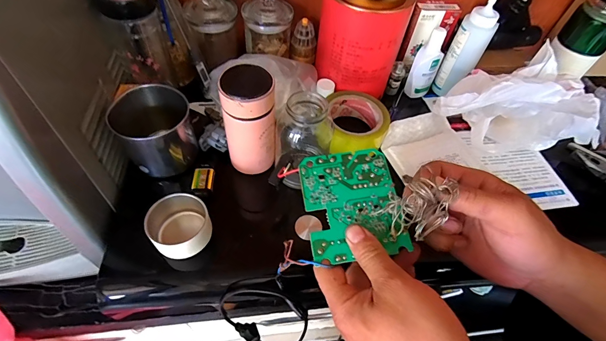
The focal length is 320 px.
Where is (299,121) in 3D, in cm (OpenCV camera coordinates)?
(-0.3, -5.5, 35.6)

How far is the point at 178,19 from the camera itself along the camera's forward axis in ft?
1.476

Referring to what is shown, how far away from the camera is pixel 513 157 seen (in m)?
0.493

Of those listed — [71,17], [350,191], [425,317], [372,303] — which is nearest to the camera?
[425,317]

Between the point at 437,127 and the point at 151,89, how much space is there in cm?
42.3

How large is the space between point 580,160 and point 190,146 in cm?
57.5

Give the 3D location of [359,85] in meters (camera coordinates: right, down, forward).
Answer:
(0.089, -0.131, 0.497)

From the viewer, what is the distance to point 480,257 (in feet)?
0.921

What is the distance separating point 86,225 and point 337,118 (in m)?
0.376

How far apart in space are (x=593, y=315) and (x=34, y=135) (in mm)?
488

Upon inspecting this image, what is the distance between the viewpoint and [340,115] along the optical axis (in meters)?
0.528

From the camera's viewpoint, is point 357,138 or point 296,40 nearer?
point 357,138

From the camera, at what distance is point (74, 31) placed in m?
0.384

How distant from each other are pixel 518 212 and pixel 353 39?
31.2 cm

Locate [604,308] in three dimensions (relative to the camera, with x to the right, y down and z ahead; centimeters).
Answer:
(23.4, 10.7, 24.6)

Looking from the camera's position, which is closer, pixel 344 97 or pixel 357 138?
pixel 357 138

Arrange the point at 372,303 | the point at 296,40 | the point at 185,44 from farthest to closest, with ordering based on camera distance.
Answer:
the point at 296,40 → the point at 185,44 → the point at 372,303

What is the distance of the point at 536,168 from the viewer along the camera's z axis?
484 millimetres

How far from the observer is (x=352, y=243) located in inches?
10.10

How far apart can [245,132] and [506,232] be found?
29.2 centimetres

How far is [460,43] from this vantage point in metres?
0.495

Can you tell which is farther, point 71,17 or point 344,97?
point 344,97

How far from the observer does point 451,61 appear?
0.521 m
